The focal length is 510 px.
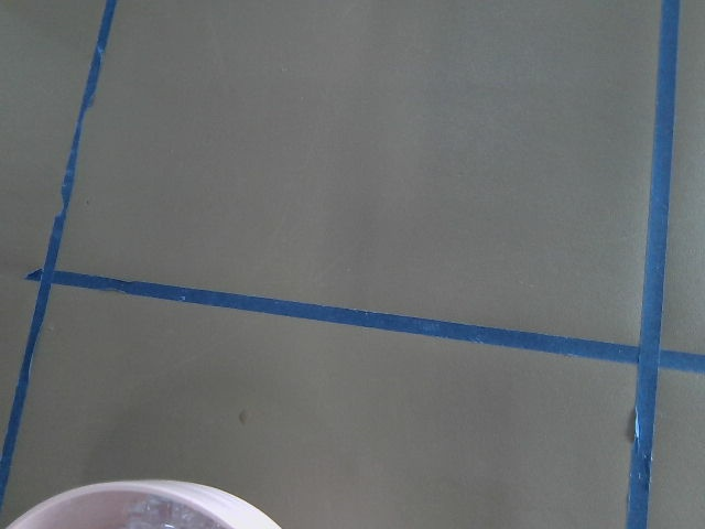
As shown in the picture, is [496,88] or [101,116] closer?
[496,88]

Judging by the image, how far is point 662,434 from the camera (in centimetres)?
27.7

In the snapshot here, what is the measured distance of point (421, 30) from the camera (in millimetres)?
344

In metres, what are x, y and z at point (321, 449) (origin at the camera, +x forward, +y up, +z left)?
(0.314, -0.115, 0.020)

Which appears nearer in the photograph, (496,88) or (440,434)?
(440,434)

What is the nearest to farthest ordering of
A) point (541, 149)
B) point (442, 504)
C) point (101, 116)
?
point (442, 504) → point (541, 149) → point (101, 116)

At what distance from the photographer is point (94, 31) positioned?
1.321 ft

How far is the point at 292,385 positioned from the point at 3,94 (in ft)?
1.11

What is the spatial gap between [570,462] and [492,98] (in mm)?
223

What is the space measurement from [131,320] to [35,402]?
9.3 cm

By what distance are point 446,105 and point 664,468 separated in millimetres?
247

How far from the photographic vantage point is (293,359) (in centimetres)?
32.7

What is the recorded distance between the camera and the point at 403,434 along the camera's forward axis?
0.30 metres

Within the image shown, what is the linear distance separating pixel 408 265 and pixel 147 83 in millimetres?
243

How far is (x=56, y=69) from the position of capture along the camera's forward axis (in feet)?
1.33

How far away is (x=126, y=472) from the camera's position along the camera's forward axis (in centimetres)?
33.8

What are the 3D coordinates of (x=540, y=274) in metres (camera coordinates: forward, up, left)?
(0.303, -0.007, -0.111)

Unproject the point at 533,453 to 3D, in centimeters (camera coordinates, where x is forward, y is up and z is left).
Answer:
(28.9, -10.8, -10.2)

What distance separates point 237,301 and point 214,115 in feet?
0.45

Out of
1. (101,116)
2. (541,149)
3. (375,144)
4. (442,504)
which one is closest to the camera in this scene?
(442,504)

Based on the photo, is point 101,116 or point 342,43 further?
point 101,116

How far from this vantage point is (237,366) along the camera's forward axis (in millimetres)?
334

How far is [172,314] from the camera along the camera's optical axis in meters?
0.35
